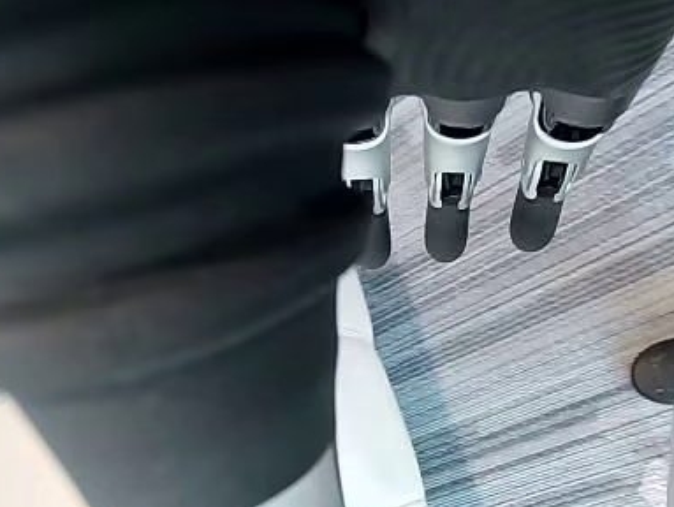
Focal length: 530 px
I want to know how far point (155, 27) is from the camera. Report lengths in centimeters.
Close to 5.1 cm.
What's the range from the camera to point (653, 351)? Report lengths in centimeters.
Its depth is about 50.2 cm.
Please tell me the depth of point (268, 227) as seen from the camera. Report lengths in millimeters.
Roughly 65 mm from the viewpoint.
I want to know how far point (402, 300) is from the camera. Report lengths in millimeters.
Looks like 678 mm.
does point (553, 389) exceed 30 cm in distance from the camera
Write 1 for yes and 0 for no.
1
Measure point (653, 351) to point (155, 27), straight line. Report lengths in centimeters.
Best guess: 57.8 cm.
